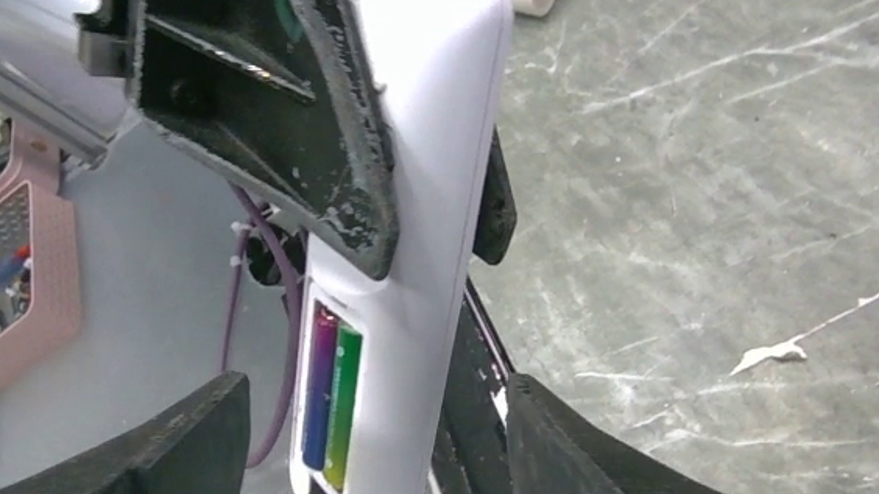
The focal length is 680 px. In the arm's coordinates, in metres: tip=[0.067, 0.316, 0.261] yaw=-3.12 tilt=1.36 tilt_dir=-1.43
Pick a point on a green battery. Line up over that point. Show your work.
Green battery: at (348, 340)
Where the gripper would land: (374, 384)
Offset right in the picture ≈ -0.004 m
Offset up in the picture ≈ 0.009 m
Picture right, in the arm's axes = (cos(yaw), sin(yaw)) = (cos(-3.12), sin(-3.12)) = (-1.000, -0.022)
Picture up, in the arm's axes = (-sin(yaw), cos(yaw)) = (0.022, -1.000)
Move = offset right × picture right + offset up × picture up = -0.004 × (-1.000, -0.022) + 0.009 × (0.022, -1.000) = (0.004, -0.009) m
Target = tip + move = (0.067, 0.316) + (0.004, -0.009) = (0.071, 0.307) m
Length of the move = √(0.004² + (-0.009)²) = 0.010 m
Lined up to begin with (within 0.02 m)? 0.010 < 0.02, so yes
